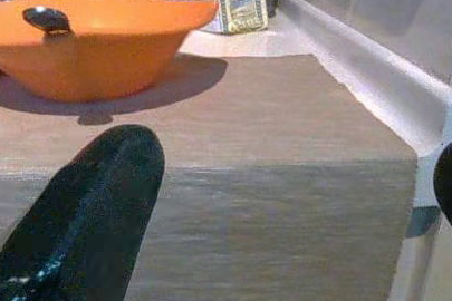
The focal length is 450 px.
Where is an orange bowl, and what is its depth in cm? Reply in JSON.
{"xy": [61, 74], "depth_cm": 28.7}
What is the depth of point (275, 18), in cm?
67.8
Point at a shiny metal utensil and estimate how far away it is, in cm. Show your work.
Location: (49, 20)
Edges: (28, 23), (68, 19)
Apparent size = √((68 − 28)² + (23 − 19)²) = 40 px
Physical size ≈ 2.0 cm
Depth = focal length × physical size / apparent size = 450 × 2.0 / 40 = 22.5 cm
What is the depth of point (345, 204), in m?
0.262
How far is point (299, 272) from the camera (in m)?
0.283
